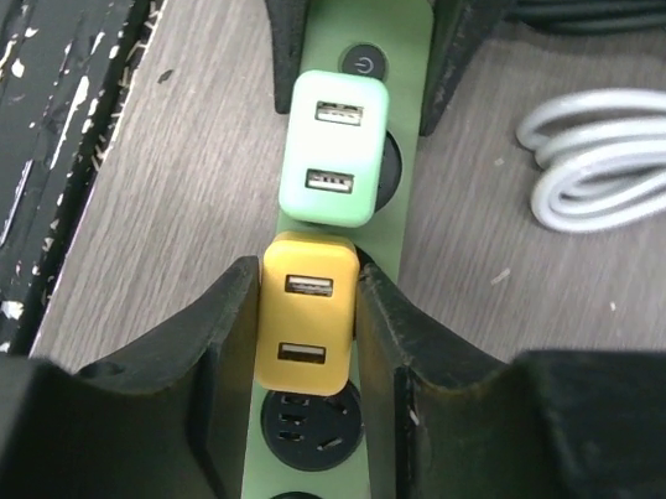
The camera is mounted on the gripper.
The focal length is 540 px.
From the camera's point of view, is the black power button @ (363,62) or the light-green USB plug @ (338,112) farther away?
The black power button
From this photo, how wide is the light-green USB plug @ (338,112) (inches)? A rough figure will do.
1 inch
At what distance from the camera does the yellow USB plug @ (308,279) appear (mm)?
138 millimeters
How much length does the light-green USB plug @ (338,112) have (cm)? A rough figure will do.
4 centimeters
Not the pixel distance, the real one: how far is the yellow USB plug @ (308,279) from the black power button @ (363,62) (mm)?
85 millimeters
